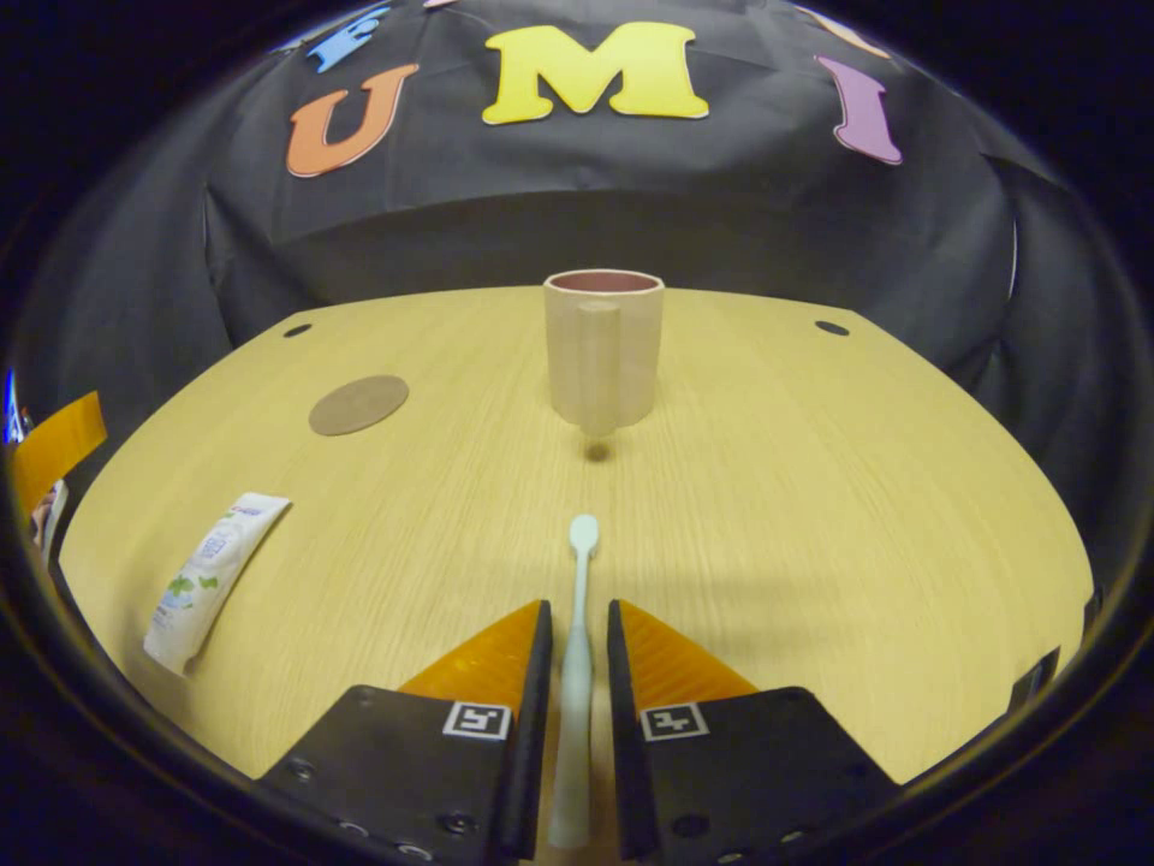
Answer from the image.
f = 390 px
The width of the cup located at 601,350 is 6.7 cm.
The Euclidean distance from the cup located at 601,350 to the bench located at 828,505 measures 16.0 cm.
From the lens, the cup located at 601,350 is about 18.0 cm away.
